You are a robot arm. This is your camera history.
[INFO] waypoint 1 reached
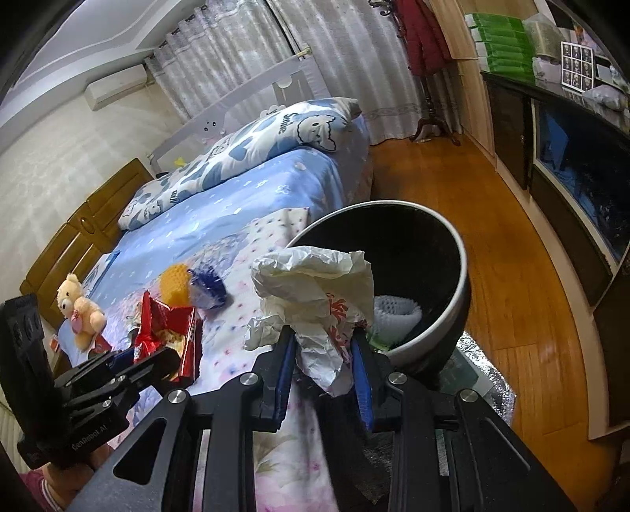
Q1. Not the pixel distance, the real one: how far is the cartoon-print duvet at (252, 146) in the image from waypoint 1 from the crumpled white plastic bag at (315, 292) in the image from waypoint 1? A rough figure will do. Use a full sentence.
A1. Measured in 3D, the distance from the cartoon-print duvet at (252, 146) in the image from waypoint 1 to the crumpled white plastic bag at (315, 292) in the image from waypoint 1 is 0.98 meters.

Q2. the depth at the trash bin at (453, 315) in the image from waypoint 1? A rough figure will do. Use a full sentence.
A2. The estimated depth of the trash bin at (453, 315) in the image from waypoint 1 from the camera is 0.16 meters.

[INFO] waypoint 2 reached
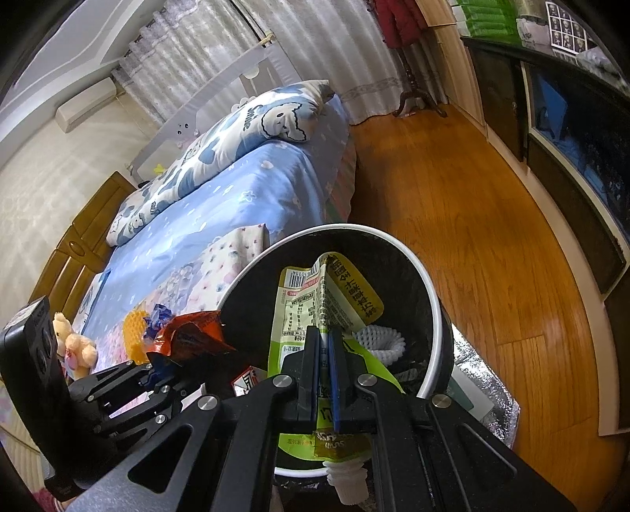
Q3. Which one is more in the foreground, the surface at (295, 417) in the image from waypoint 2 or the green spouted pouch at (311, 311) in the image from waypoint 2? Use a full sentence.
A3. Of the surface at (295, 417) in the image from waypoint 2 and the green spouted pouch at (311, 311) in the image from waypoint 2, the one in front from the camera's view is the surface at (295, 417) in the image from waypoint 2.

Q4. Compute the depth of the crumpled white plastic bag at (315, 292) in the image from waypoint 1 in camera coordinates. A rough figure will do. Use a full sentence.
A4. Along the camera's viewing axis, the crumpled white plastic bag at (315, 292) in the image from waypoint 1 is 0.11 meters out.

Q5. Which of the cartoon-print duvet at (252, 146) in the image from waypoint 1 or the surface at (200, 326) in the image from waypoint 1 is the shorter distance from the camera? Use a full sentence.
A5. When the cartoon-print duvet at (252, 146) in the image from waypoint 1 and the surface at (200, 326) in the image from waypoint 1 are compared by distance to the camera, the closer is the surface at (200, 326) in the image from waypoint 1.

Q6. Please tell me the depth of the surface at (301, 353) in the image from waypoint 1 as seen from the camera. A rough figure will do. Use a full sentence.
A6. Measured from the camera, the surface at (301, 353) in the image from waypoint 1 is 0.11 meters away.

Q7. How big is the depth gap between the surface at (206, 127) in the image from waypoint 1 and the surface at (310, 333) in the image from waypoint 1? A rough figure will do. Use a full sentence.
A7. The depth gap between the surface at (310, 333) in the image from waypoint 1 and the farther surface at (206, 127) in the image from waypoint 1 is 1.38 meters.

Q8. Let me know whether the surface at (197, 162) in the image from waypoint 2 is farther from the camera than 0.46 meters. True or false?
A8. true

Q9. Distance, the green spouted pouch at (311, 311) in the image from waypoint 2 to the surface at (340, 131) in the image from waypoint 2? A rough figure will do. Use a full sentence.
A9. A straight line from the green spouted pouch at (311, 311) in the image from waypoint 2 to the surface at (340, 131) in the image from waypoint 2 would be 1.15 meters long.

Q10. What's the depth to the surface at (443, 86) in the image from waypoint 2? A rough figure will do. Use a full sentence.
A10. The surface at (443, 86) in the image from waypoint 2 has a depth from the camera of 1.31 meters.

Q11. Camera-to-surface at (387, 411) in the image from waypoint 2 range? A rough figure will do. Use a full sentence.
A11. Judging by eye, the surface at (387, 411) in the image from waypoint 2 is 0.06 meters from the camera.

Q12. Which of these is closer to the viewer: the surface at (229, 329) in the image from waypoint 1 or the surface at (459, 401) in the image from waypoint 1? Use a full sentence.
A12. Of the surface at (459, 401) in the image from waypoint 1 and the surface at (229, 329) in the image from waypoint 1, the one nearer the lens is the surface at (459, 401) in the image from waypoint 1.

